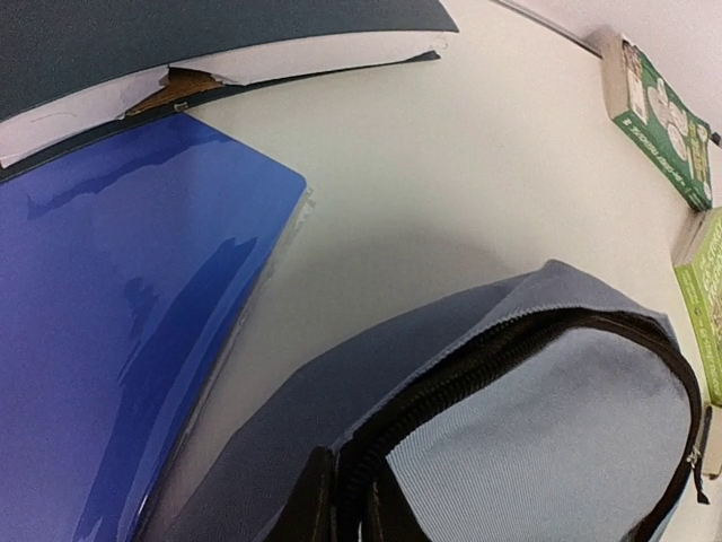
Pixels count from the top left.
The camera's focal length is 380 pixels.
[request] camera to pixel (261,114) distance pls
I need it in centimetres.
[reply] 18.3 cm
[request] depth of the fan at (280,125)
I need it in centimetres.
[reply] can't see any fan
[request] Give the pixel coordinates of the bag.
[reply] (542,429)
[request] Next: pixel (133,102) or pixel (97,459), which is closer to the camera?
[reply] pixel (97,459)
